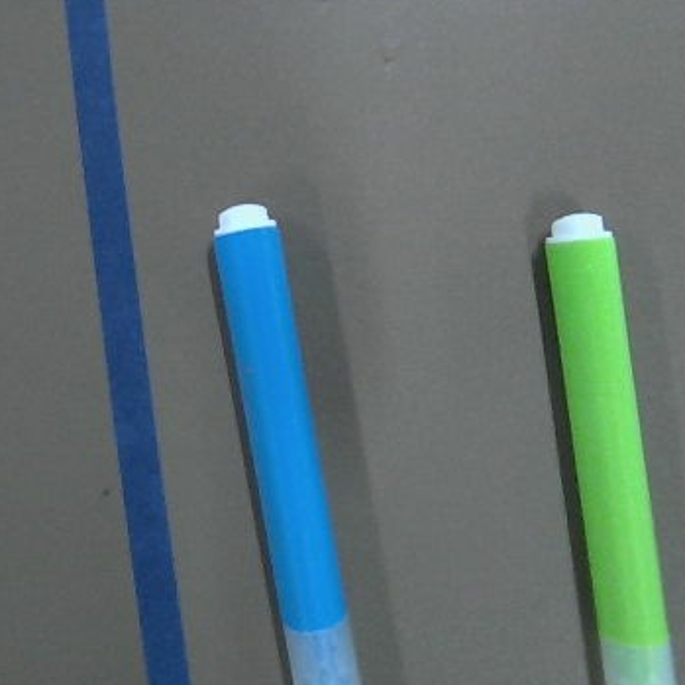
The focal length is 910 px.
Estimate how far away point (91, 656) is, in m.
0.22
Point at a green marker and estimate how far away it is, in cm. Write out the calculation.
Location: (581, 252)
Edges: (577, 467), (645, 458)
Apparent size = √((645 - 577)² + (467 - 458)²) = 69 px
Physical size ≈ 1.5 cm
Distance from the camera = focal length · physical size / apparent size = 910 · 1.5 / 69 = 19.8 cm
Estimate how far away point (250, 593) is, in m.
0.22
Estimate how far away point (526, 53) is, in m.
0.23
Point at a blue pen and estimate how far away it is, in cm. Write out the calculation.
Location: (250, 265)
Edges: (253, 465), (317, 453)
Apparent size = √((317 - 253)² + (465 - 453)²) = 65 px
Physical size ≈ 1.5 cm
Distance from the camera = focal length · physical size / apparent size = 910 · 1.5 / 65 = 21.0 cm
